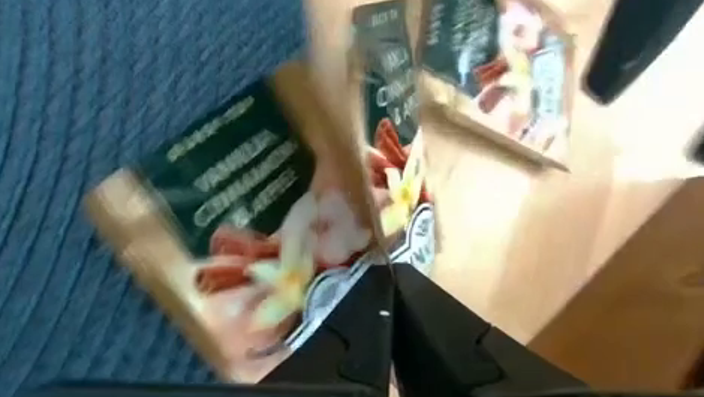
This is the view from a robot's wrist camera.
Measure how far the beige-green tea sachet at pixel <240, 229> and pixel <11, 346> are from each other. 5.1 cm
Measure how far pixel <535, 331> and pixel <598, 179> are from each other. 7.3 cm
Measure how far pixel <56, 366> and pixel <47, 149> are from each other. 4.5 cm
